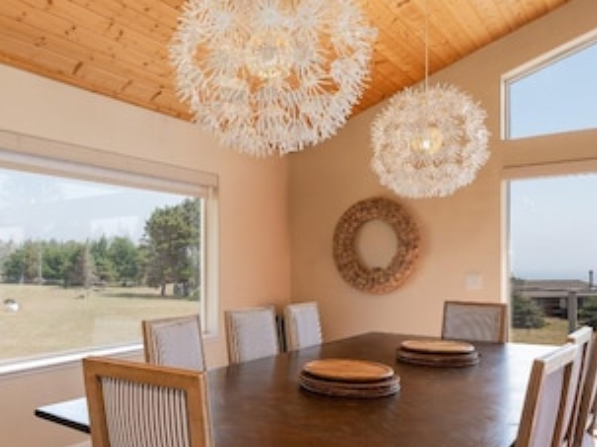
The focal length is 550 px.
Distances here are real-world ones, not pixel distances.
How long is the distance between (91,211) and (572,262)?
354cm

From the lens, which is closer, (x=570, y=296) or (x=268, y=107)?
(x=268, y=107)

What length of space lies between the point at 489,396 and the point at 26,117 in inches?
107

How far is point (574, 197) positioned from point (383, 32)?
6.23 ft

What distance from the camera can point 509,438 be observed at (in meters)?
1.64

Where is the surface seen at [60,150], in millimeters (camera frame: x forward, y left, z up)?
(3205, 1441, 434)

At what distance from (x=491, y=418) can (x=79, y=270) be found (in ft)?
8.78

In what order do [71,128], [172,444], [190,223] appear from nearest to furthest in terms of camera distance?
1. [172,444]
2. [71,128]
3. [190,223]

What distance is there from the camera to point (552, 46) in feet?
14.9

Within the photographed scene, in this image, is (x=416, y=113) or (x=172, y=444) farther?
(x=416, y=113)

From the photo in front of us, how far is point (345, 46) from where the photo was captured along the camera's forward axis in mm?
1901

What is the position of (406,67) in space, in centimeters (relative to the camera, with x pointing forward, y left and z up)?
(462, -80, 119)

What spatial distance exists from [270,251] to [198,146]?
4.21 feet

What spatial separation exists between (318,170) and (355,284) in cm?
112

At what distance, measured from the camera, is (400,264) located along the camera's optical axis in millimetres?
4765

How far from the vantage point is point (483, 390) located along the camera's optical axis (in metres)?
2.23

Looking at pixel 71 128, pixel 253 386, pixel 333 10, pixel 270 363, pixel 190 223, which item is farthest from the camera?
pixel 190 223

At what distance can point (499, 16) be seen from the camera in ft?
14.3

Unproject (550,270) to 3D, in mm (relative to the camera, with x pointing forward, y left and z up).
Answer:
(4514, -1871, -385)

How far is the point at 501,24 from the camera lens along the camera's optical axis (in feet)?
14.8

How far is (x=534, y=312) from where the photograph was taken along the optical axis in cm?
456

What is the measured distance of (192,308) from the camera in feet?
14.3

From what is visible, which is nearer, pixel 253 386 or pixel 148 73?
pixel 253 386
